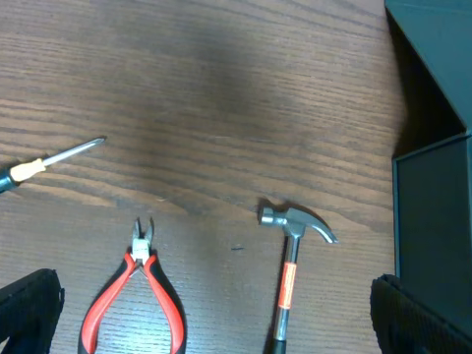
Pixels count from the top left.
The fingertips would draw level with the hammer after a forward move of fifteen centimetres.
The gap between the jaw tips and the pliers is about seventeen centimetres.
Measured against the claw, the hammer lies right.
